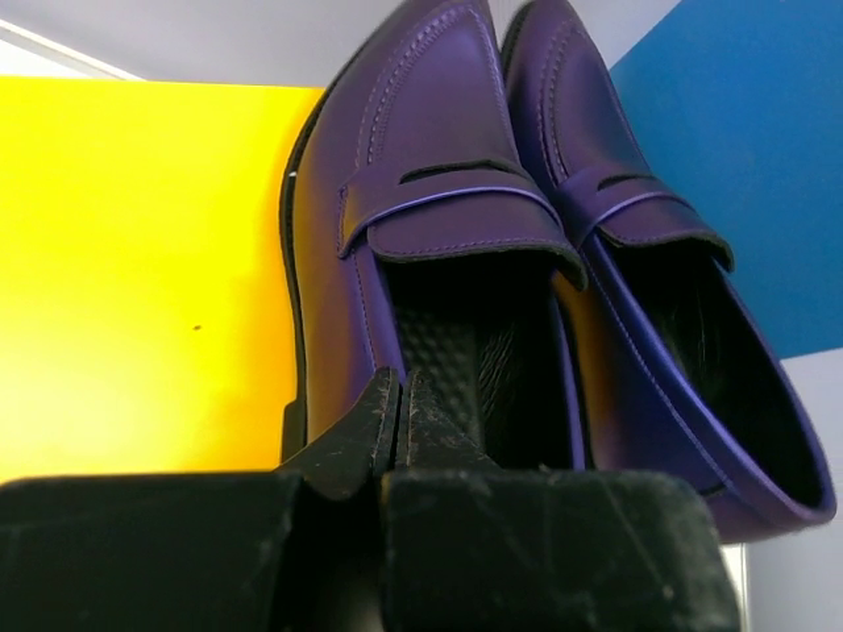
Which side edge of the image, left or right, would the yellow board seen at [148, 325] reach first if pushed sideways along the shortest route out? left
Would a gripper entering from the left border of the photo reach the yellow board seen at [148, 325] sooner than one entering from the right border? yes
